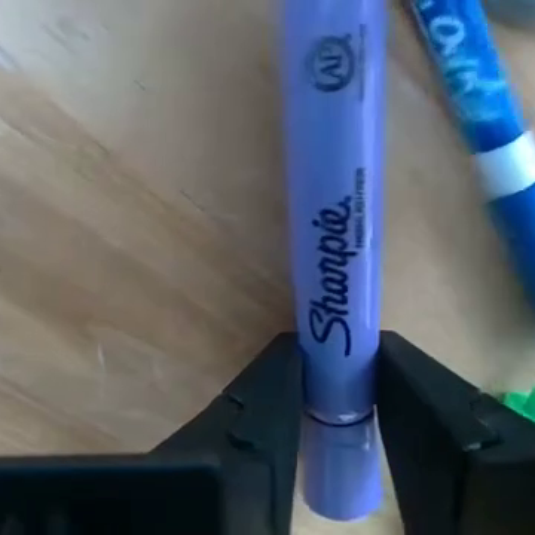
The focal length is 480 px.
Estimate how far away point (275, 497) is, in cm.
6.4
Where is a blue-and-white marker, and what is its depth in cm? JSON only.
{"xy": [501, 140], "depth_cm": 9.1}
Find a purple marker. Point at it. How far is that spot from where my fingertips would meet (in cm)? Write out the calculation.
Where the fingertips would meet: at (339, 349), depth ≈ 10.9 cm
Purple marker: at (333, 28), depth ≈ 7.2 cm
Ahead = object depth - fingertip depth = 7.2 - 10.9 = -3.7 cm
Right of the fingertips ≈ -0.4 cm
Down from the fingertips ≈ -5.4 cm
Distance = √(ahead² + right² + down²) = √((-3.7)² + (-0.4)² + (-5.4)²) = 6.6 cm
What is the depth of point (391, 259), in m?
0.104
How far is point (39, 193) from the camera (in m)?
0.088
